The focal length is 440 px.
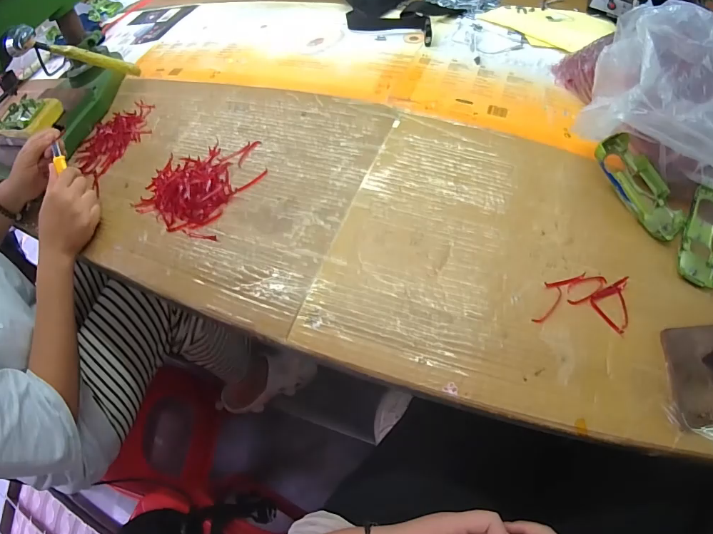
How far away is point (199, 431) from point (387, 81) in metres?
0.923

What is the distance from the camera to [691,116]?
236mm

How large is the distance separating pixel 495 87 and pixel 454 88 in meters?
0.056

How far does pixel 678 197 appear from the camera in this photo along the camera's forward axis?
0.407 metres

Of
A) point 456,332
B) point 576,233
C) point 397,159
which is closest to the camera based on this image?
point 456,332

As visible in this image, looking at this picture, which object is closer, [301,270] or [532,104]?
[301,270]

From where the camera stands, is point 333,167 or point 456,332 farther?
point 333,167

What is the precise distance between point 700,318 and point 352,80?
0.519 meters

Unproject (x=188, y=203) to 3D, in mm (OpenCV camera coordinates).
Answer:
(-191, -72, 466)

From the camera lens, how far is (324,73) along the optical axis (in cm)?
58.0

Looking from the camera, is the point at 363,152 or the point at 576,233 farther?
the point at 363,152

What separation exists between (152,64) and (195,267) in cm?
49.2

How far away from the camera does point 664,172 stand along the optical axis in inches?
15.22

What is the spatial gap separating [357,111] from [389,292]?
25.4cm

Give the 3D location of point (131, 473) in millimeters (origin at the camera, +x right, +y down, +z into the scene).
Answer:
(-436, 368, 675)

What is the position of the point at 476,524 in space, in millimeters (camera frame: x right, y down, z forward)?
(98, 229, 330)

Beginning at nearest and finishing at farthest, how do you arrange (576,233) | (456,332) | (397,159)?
(456,332) < (576,233) < (397,159)

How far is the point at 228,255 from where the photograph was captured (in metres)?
0.439

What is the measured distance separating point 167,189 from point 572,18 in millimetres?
726

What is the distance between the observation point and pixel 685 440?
285 millimetres

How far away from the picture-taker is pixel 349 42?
2.032 feet

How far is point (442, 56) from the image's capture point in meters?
0.578

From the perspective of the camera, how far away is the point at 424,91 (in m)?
0.537
